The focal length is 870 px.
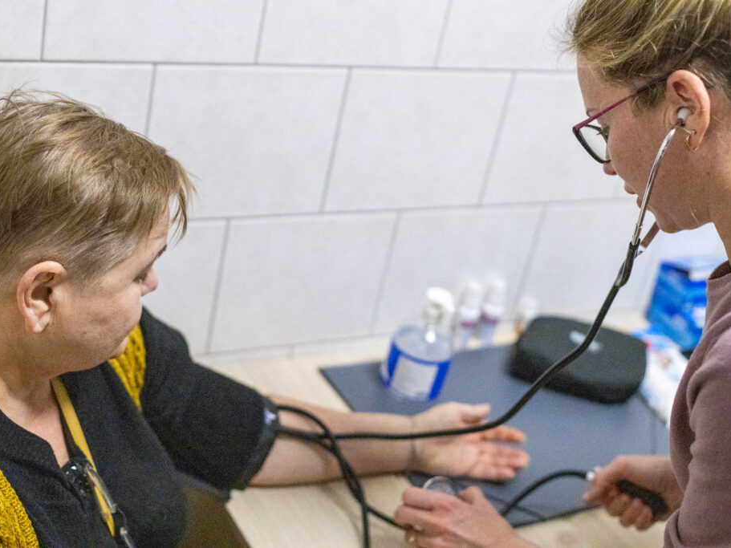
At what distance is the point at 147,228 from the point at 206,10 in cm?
47

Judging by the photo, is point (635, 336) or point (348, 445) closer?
point (348, 445)

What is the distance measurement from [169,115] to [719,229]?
0.78m

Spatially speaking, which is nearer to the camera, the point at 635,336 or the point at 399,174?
the point at 399,174

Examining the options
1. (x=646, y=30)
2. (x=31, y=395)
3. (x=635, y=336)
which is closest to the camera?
(x=646, y=30)

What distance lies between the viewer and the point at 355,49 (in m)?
1.39

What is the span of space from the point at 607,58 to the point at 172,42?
65 cm

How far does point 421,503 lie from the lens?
3.99ft

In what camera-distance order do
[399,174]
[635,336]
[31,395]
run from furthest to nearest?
[635,336], [399,174], [31,395]

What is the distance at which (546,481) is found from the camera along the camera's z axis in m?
1.37

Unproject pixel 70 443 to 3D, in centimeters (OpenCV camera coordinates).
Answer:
(-34, 19, 101)

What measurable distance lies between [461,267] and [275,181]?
477 mm

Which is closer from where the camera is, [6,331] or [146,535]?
[6,331]

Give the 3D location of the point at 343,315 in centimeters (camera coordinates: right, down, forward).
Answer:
(-4, 8, 165)

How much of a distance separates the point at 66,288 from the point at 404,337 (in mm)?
830

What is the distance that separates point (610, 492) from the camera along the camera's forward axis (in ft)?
4.35

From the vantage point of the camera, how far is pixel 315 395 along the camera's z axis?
5.05 feet

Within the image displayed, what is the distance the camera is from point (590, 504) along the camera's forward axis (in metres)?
1.36

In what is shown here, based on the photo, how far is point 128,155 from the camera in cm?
89

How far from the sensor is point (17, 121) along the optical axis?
2.85 feet

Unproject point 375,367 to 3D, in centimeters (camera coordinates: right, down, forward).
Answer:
(2, 18, 165)

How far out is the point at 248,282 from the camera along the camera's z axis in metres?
1.50

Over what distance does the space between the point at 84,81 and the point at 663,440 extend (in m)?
1.14
